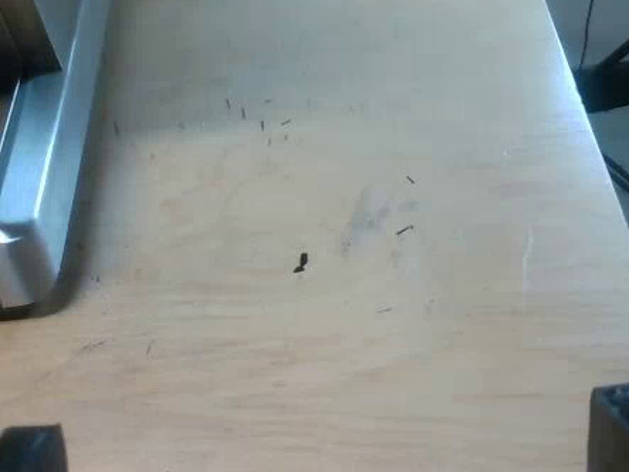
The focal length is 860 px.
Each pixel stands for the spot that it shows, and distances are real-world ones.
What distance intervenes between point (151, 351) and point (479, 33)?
0.952 feet

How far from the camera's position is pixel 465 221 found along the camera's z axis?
0.447 m

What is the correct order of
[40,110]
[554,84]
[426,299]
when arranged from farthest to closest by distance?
[554,84]
[40,110]
[426,299]

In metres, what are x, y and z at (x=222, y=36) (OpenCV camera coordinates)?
(-0.061, -0.131, 0.578)

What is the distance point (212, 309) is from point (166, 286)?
3.0cm

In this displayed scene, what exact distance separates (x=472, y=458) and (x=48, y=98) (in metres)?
0.287

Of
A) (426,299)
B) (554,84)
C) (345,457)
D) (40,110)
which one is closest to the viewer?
(345,457)

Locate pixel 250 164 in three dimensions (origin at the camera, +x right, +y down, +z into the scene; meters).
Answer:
(-0.036, -0.041, 0.493)

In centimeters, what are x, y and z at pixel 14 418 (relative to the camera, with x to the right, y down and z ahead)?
(-13.8, 8.4, 39.7)

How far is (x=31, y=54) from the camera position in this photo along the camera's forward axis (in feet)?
1.562

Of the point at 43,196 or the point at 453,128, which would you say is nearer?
the point at 43,196

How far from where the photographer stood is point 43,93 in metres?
0.472

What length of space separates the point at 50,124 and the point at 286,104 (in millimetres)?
141

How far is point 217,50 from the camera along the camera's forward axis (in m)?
0.569

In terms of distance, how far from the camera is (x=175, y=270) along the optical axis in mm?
446

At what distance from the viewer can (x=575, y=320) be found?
1.306ft

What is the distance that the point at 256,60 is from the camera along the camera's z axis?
557mm

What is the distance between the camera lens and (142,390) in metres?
0.399

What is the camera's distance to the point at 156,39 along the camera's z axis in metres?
0.585

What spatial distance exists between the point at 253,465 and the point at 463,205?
0.581 feet

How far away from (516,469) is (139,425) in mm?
164

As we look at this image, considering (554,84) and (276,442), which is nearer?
(276,442)
